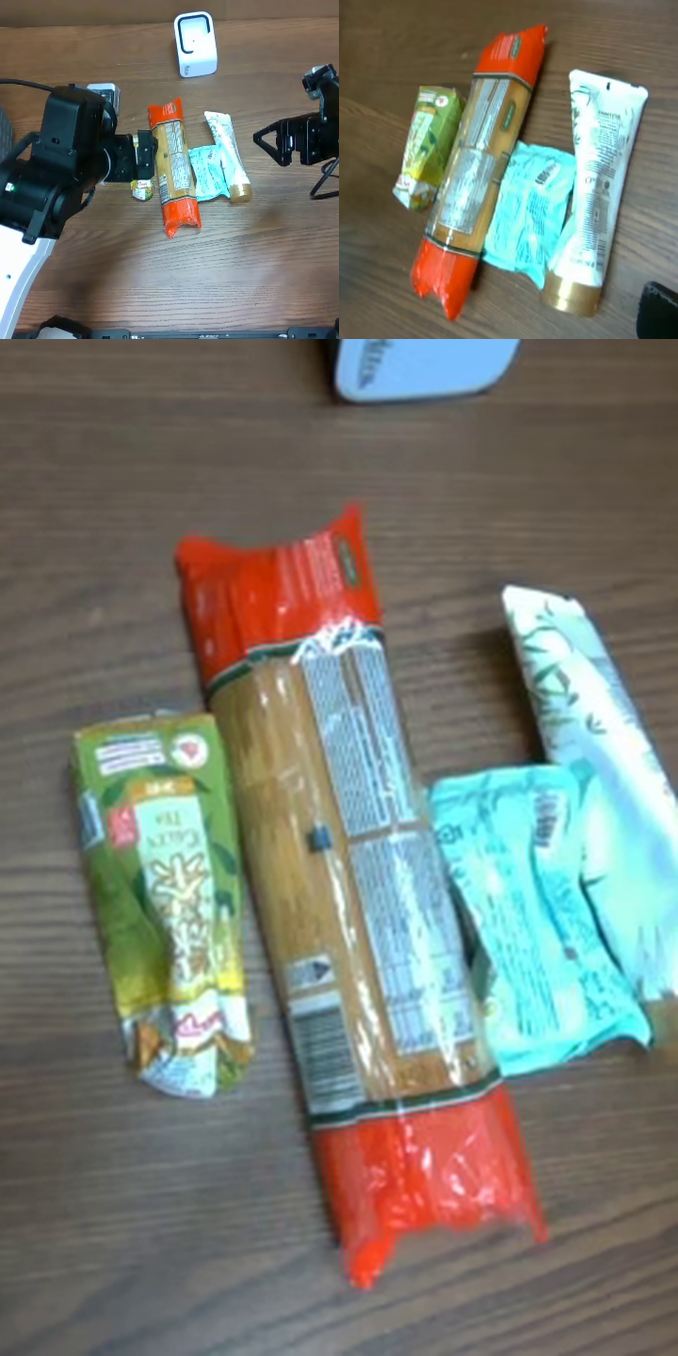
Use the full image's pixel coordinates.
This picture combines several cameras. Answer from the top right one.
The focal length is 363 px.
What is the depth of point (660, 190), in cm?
31.6
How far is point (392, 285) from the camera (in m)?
0.434
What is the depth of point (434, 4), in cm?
51.9
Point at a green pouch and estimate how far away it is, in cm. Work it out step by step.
Location: (429, 146)
Edge pixels: (412, 210), (444, 86)
Size in the image = sqrt((444 - 412)**2 + (210 - 86)**2) = 128 px
Actual size ~ 14.6 cm
Distance from the camera = focal length * actual size / size in the image = 363 * 14.6 / 128 = 41.4 cm
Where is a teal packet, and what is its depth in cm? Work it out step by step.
Location: (529, 209)
Edge pixels: (513, 271), (549, 147)
Size in the image = sqrt((549 - 513)**2 + (271 - 147)**2) = 129 px
Actual size ~ 12.6 cm
Distance from the camera = focal length * actual size / size in the image = 363 * 12.6 / 129 = 35.5 cm
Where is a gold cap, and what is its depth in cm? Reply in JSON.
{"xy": [572, 296], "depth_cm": 28.9}
